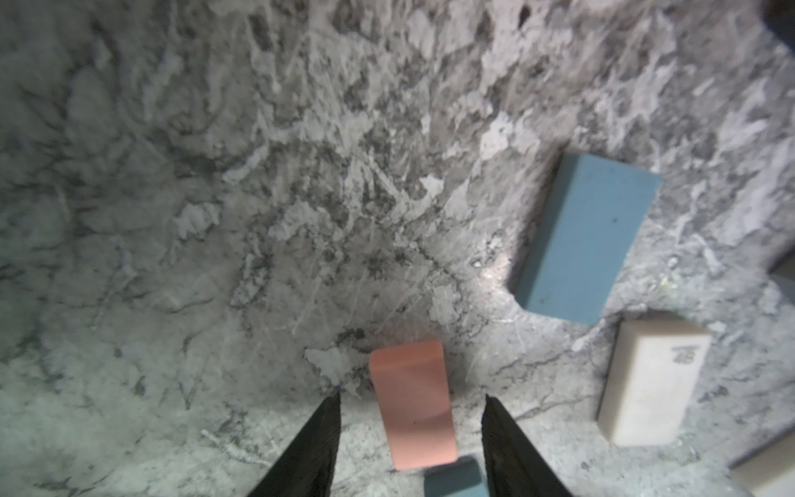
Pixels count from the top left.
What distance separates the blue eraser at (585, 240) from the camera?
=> around 3 inches
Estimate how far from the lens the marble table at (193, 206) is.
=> around 3 inches
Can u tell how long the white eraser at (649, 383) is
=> around 2 inches
